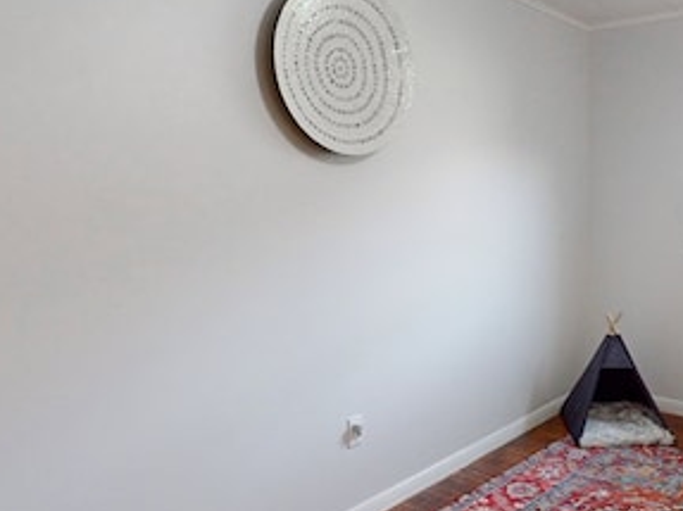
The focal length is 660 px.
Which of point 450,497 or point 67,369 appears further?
point 450,497

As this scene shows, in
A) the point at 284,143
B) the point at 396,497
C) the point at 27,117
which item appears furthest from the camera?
the point at 396,497

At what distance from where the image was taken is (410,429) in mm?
2828

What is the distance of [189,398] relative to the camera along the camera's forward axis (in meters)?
2.19

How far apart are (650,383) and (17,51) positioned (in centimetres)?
329

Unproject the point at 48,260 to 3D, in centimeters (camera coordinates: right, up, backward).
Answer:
(-70, 0, -191)

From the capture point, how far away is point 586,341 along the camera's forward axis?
12.4 ft

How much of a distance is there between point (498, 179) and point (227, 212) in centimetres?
144

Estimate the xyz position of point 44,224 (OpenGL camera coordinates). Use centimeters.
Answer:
(-71, 9, -190)

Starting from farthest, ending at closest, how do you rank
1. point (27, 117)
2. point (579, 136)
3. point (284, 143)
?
point (579, 136), point (284, 143), point (27, 117)

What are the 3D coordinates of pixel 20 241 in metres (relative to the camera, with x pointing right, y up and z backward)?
(-0.75, 0.05, -1.87)

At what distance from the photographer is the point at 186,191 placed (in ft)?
6.99

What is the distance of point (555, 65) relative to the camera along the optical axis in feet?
11.2

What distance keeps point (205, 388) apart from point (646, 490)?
1.78 metres

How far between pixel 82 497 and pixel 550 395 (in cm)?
240

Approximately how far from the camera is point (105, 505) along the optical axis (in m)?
2.06

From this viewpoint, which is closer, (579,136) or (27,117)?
(27,117)

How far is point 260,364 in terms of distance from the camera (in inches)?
92.3

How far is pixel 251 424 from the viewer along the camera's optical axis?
234cm

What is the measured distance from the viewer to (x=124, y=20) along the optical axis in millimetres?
1977

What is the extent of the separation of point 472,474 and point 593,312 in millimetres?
1338

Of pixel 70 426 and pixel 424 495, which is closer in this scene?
pixel 70 426

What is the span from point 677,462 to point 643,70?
2082 mm
